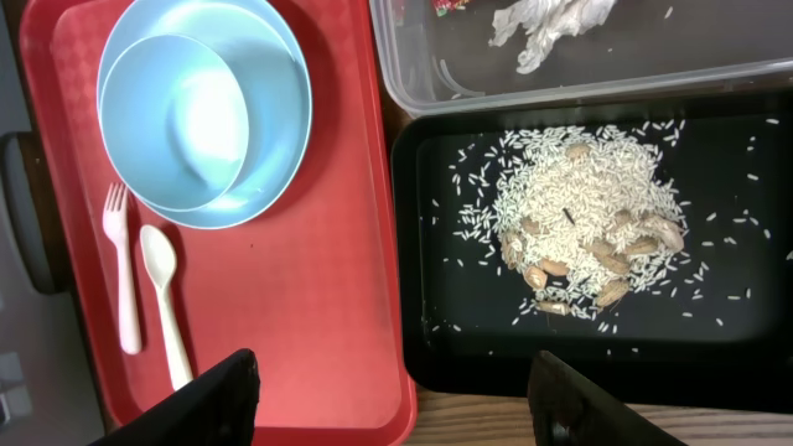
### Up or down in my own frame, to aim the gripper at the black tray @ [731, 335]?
Down

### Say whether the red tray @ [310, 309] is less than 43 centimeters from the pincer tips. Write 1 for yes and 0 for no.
1

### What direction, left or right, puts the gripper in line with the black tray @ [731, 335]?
Right

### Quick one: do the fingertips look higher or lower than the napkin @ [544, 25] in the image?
Lower

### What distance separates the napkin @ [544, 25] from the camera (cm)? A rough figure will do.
24 centimeters

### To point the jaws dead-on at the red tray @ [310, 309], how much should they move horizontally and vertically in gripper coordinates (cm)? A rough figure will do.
Left 7 centimeters, then down 13 centimeters

